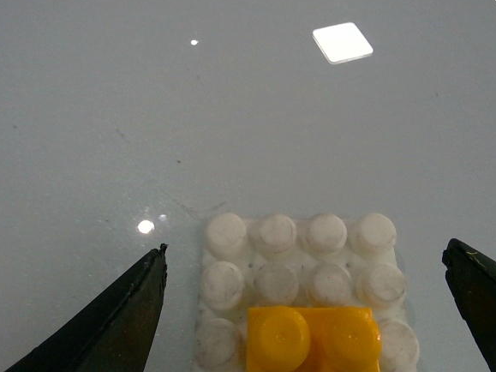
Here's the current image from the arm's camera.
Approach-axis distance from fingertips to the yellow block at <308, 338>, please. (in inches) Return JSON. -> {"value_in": 0.6}
